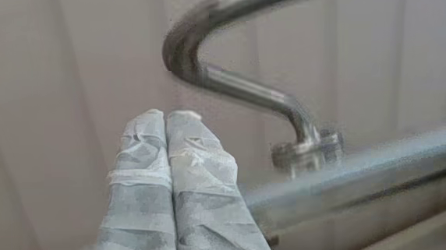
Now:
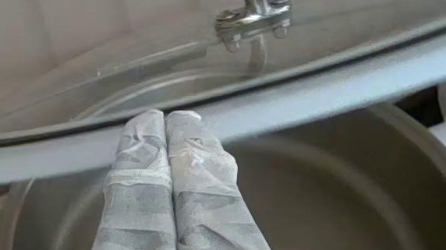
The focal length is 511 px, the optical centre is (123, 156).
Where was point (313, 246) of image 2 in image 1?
out of view
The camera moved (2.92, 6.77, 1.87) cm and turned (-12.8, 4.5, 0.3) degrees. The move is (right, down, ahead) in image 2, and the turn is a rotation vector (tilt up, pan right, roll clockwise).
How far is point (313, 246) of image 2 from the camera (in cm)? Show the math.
Match in image 1: out of view, so can't triangulate
Estimated depth ≈ 43.3 cm
